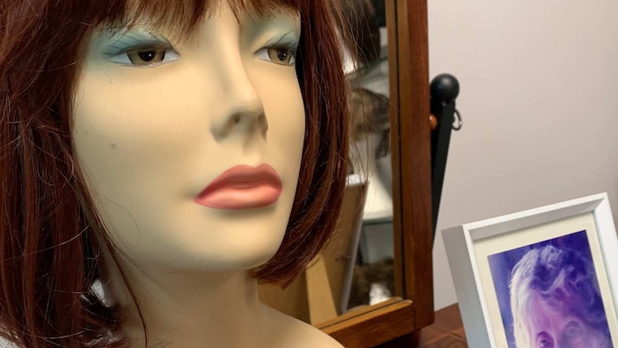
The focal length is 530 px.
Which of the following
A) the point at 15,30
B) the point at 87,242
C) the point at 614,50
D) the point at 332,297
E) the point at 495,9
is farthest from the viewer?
the point at 614,50

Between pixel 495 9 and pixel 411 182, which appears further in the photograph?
pixel 495 9

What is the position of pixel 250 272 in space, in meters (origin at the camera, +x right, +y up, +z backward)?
(-0.06, -0.10, -0.51)

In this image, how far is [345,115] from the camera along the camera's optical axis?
1.66 feet

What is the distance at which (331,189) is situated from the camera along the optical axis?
52 cm

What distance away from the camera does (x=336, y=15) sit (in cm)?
52

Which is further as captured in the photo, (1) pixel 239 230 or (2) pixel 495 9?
(2) pixel 495 9

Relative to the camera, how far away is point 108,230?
38cm

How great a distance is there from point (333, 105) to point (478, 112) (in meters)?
0.58

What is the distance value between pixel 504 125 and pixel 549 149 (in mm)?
165

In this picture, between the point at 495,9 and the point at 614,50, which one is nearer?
the point at 495,9

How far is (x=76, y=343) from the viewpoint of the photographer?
418mm

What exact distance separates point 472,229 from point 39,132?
0.36 meters

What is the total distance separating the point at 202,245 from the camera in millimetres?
346

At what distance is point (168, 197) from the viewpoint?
1.13 feet

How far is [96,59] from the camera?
1.14ft

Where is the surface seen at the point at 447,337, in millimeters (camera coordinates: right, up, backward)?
(203, -240, -780)

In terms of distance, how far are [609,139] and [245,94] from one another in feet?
3.74

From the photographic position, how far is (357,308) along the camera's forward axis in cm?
72

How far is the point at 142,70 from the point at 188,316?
0.22 m

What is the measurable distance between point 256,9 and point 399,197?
0.41 m

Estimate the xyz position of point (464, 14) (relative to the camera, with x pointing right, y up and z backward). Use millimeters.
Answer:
(272, 278, -917)

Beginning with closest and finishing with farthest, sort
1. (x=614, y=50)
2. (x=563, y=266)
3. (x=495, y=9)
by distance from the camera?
(x=563, y=266), (x=495, y=9), (x=614, y=50)
